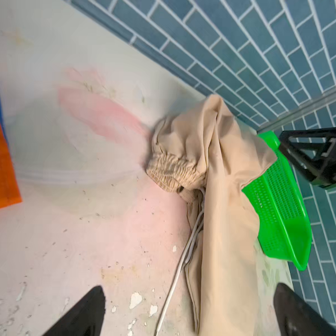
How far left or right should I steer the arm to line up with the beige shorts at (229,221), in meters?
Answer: right: 0.082 meters
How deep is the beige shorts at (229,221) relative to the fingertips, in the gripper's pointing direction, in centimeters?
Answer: 22.9 centimeters
